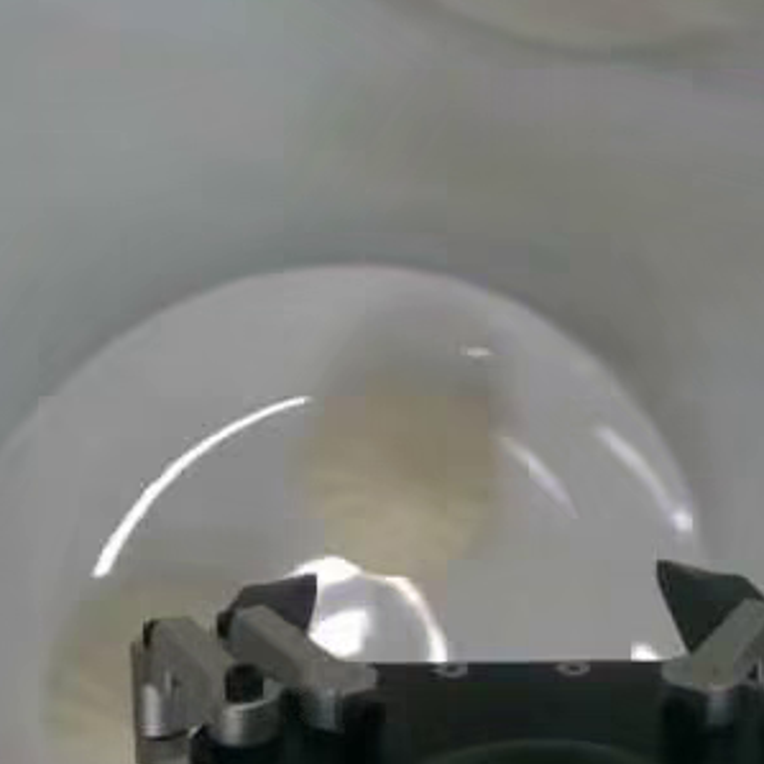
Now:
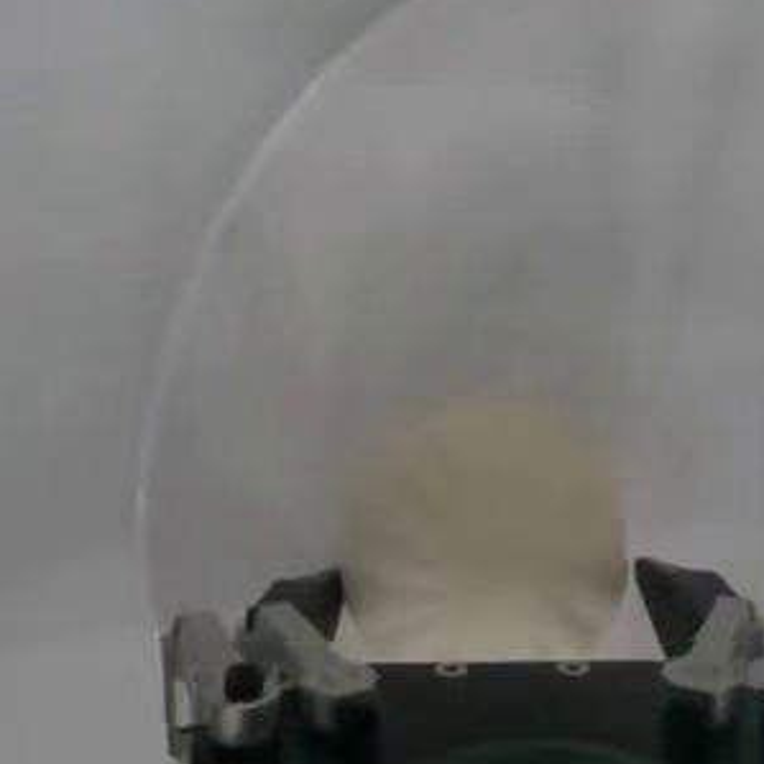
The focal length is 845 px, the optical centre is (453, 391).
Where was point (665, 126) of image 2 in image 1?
[340, 395]
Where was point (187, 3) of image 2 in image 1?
[12, 283]
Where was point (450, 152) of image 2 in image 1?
[183, 403]
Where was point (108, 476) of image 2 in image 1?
out of view
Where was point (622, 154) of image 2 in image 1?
[308, 411]
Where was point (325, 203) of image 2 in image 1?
[88, 432]
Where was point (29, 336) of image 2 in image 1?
out of view
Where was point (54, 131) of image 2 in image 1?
out of view
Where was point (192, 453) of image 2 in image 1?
out of view
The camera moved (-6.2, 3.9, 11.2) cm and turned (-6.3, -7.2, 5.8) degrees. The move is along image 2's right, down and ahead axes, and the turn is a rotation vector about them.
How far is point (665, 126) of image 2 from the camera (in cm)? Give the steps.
Match in image 1: (340, 395)
Lens distortion: small
With the camera's turn undone = (340, 395) rotated by (6.3, 7.2, -5.8) degrees = (443, 308)
Shift in x = 443 - 665 = -222 px
Pixels from centre = 443 - 453 = -10 px
Depth = (focal length × move right - pixels from centre × move ahead) / shift = (845 × (-6.2) - (-10) × 11.2) / (-222) = (-5239 - (-112)) / (-222) = -5127 / (-222) = 23.1 cm
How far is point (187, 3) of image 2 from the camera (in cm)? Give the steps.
Match in image 1: (12, 283)
Lens distortion: small
With the camera's turn undone = (12, 283) rotated by (6.3, 7.2, -5.8) degrees = (121, 234)
Shift in y = 234 - 3 = 231 px
Pixels from centre = 234 - 391 = -157 px
Depth = (focal length × move down - pixels from centre × move ahead) / shift = (845 × 3.9 - (-157) × 11.2) / 231 = (3295.5 - (-1758.4)) / 231 = 5053.9 / 231 = 21.9 cm
